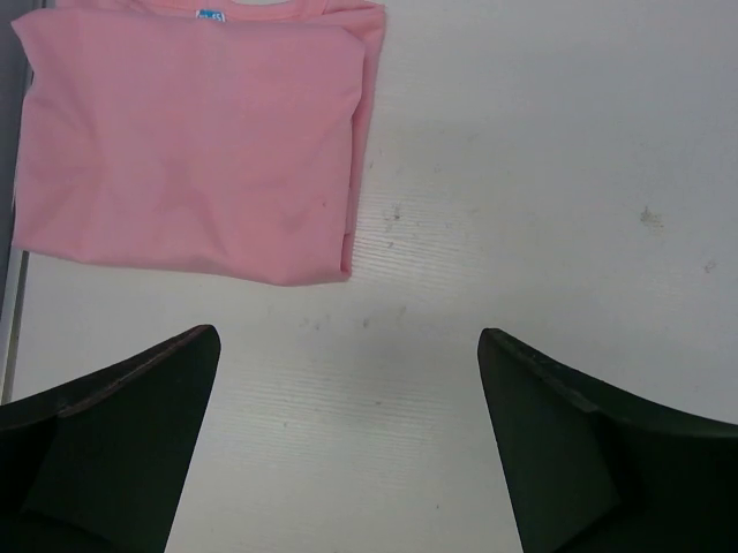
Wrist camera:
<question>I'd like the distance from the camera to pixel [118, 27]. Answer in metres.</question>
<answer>approximately 0.331 m</answer>
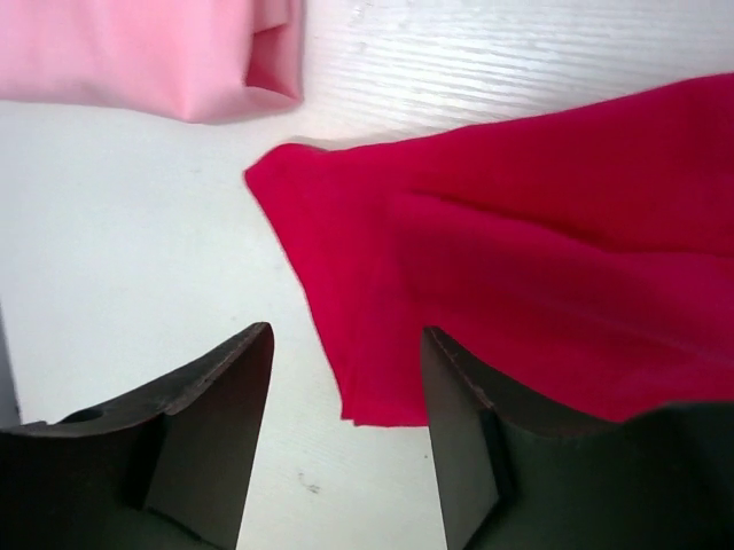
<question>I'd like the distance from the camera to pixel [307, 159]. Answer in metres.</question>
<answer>approximately 0.206 m</answer>
